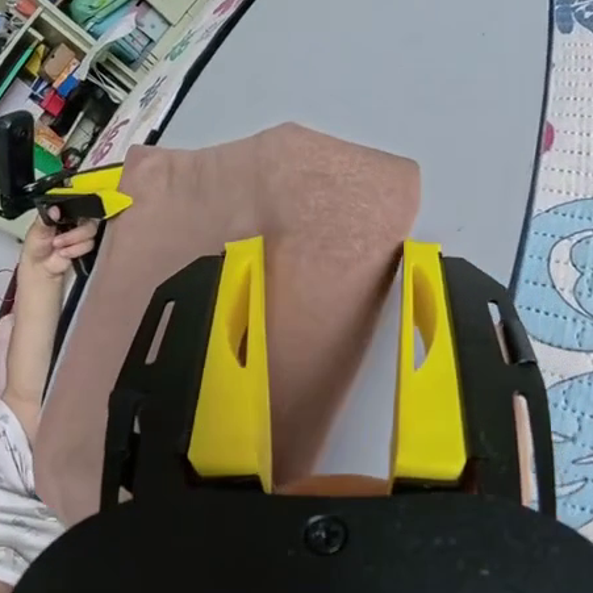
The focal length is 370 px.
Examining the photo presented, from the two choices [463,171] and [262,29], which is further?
[262,29]

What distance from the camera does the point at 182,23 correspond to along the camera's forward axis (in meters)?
2.383

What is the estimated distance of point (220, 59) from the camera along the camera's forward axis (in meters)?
0.527

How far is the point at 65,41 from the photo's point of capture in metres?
1.990

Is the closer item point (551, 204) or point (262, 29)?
point (551, 204)

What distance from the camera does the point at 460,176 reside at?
226 millimetres

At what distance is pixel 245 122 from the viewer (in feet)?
1.305

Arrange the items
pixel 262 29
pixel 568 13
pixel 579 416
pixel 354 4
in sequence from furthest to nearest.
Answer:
1. pixel 262 29
2. pixel 354 4
3. pixel 568 13
4. pixel 579 416

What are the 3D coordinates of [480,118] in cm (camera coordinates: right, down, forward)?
(13.5, -12.8, 22.8)

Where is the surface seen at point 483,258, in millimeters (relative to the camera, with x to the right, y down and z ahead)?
(113, -21, 204)

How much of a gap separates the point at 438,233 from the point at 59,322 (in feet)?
1.787

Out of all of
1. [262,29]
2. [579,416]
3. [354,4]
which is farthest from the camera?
[262,29]

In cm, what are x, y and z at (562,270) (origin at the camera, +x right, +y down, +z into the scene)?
(15.5, -1.2, 18.0)

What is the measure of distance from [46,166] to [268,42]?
8.874 feet

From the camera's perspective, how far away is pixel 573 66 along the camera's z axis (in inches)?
7.92

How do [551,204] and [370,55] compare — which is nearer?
[551,204]

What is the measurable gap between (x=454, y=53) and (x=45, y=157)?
3028 mm

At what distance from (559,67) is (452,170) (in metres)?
0.137

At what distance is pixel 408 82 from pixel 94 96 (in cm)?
293.9

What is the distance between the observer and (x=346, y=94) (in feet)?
1.038

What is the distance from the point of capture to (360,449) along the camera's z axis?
8.41 inches

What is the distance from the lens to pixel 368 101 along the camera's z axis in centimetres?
29.5
